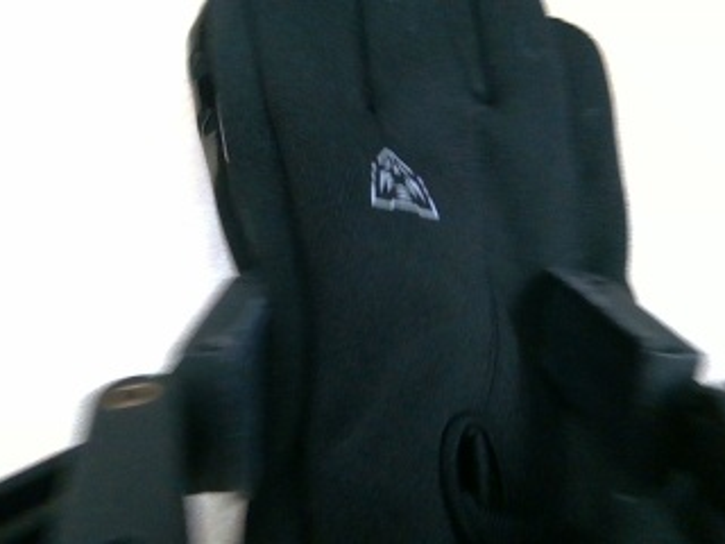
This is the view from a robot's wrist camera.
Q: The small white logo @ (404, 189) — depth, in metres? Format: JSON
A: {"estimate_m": 0.101}
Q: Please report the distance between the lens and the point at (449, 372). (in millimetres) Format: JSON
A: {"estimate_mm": 90}
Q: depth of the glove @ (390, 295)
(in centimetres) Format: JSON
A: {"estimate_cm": 9.3}
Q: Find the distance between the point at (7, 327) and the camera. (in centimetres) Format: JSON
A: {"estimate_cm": 11.2}
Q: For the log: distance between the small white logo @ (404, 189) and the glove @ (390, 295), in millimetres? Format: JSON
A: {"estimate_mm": 23}
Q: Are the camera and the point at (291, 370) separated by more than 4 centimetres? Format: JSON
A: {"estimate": true}
